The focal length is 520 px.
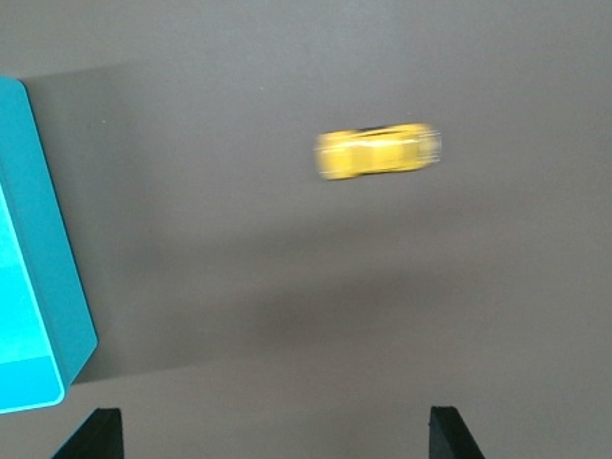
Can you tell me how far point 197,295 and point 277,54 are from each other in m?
0.270

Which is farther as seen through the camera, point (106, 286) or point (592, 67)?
point (106, 286)

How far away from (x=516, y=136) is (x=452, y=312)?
199mm

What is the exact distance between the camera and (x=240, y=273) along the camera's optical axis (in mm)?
567

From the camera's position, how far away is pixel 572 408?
1.955 ft

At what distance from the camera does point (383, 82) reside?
516 mm

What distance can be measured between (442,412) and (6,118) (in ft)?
1.577

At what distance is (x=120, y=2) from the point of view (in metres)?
0.504

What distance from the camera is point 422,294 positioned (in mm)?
568

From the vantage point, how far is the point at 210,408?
0.608 metres

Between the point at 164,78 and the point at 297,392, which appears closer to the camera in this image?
the point at 164,78

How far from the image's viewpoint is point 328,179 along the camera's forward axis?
0.541 meters

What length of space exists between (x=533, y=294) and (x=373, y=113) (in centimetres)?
26.4

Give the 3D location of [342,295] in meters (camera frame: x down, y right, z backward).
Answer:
(0.072, 0.040, -0.571)

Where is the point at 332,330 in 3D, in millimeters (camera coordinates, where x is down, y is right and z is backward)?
(112, 29, -580)

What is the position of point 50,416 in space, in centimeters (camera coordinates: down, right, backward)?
(22.1, -30.1, -61.6)

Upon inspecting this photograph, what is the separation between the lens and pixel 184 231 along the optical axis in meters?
0.558

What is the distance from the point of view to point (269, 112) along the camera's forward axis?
1.725 feet

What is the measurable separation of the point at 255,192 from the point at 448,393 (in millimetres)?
317

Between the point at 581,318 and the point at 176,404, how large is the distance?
0.469 m

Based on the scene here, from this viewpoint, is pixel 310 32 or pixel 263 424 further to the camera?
pixel 263 424
